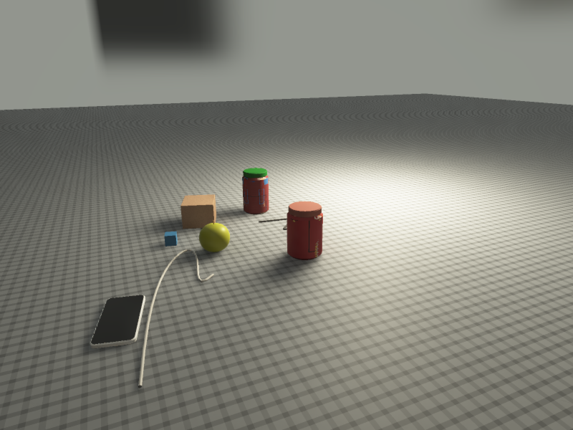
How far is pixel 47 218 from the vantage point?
1.227m

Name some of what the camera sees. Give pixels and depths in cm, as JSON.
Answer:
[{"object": "box", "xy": [198, 211], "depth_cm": 112.4}, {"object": "jar", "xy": [255, 190], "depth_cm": 121.5}, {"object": "phone", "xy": [118, 322], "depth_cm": 70.9}]

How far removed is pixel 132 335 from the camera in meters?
0.675

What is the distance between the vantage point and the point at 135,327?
0.695 meters

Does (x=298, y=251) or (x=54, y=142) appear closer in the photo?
(x=298, y=251)

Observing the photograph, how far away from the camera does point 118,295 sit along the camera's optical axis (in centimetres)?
80.8

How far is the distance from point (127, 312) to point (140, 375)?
0.569 ft

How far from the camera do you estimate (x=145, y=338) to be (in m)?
0.671

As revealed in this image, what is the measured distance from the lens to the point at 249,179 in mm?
1207

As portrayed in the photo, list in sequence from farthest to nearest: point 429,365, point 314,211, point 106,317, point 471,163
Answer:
point 471,163 > point 314,211 > point 106,317 > point 429,365

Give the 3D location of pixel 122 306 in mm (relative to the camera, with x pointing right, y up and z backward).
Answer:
(-299, -166, -756)

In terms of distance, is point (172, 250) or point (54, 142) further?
point (54, 142)

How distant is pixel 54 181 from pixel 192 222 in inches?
32.44

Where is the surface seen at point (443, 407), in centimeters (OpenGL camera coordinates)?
(20.4, -24.9, -53.8)

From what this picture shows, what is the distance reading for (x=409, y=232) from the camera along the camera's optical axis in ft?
3.620

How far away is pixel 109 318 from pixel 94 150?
68.56 inches

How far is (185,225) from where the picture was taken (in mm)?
1134

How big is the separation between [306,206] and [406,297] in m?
0.296
